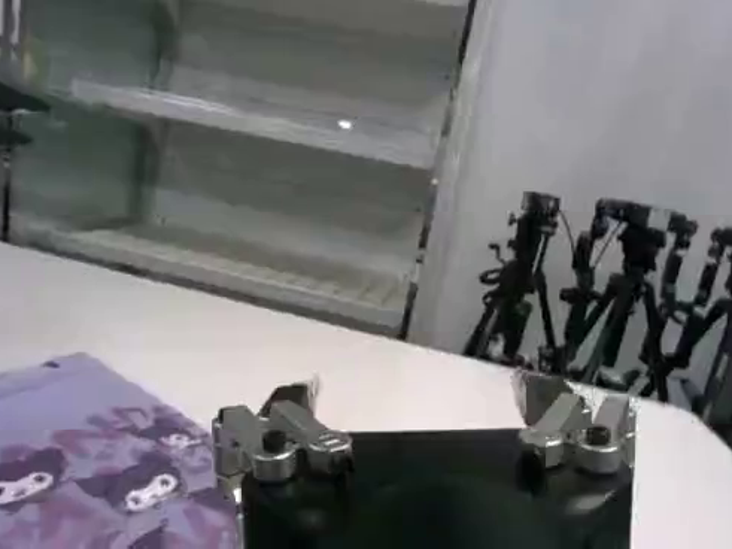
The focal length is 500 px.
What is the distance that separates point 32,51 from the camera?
1.157m

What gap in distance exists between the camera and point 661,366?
1210 mm

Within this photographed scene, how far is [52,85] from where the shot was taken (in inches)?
48.27

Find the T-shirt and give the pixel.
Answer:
(61, 454)

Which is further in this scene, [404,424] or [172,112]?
[172,112]

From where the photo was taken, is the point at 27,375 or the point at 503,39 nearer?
the point at 27,375

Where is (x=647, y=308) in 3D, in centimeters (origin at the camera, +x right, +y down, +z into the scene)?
(70.7, 8.4, 117.6)

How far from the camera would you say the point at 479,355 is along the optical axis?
1.157m

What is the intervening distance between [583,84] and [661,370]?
88.3cm

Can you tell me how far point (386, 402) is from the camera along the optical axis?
53.6 centimetres

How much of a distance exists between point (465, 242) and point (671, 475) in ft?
3.717

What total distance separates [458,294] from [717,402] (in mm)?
761

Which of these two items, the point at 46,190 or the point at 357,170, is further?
the point at 357,170

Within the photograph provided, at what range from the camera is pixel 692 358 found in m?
1.377

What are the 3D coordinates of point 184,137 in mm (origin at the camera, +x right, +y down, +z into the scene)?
(-555, -418, 1573)

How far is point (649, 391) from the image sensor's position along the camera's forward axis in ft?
4.050

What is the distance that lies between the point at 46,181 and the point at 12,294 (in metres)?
0.732

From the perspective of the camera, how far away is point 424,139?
143.3 centimetres

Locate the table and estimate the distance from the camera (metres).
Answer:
(225,358), 0.576 metres
